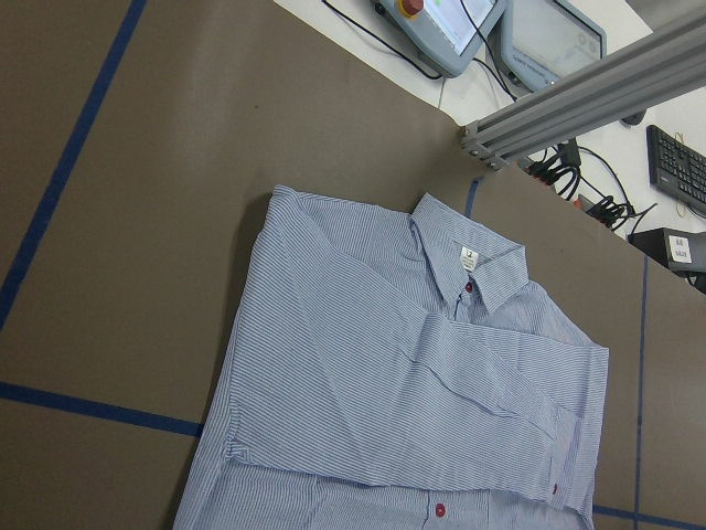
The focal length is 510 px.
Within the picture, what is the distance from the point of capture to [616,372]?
740mm

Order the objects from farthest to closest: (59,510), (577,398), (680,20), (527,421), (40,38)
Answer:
(577,398)
(527,421)
(680,20)
(40,38)
(59,510)

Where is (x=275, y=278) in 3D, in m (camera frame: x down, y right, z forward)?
(0.010, -0.069, 0.452)

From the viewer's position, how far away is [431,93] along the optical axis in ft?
2.508

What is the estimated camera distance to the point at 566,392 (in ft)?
2.154

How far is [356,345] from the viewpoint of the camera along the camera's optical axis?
48.8 centimetres

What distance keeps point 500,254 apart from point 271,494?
37.7cm

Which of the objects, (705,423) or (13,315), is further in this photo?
(705,423)

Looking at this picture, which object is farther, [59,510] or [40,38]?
[40,38]

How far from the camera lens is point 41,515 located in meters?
0.332

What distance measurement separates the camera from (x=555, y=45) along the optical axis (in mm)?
926

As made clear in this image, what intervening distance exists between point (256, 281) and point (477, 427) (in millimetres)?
295

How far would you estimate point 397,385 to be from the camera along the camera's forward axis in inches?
19.83

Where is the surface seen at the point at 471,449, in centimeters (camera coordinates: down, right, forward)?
(19.4, 12.6, 54.7)

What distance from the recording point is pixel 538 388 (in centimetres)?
62.7

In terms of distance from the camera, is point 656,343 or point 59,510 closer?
point 59,510

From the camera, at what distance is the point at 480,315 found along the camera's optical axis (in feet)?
1.946

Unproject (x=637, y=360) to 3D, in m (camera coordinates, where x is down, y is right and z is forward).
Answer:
(0.140, 0.430, 0.777)

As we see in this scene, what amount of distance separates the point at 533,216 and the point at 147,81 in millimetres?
495

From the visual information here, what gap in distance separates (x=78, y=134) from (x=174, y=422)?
0.746 feet

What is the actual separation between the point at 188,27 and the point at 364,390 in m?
0.361

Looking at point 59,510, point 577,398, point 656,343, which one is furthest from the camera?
point 656,343

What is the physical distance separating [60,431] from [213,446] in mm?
105
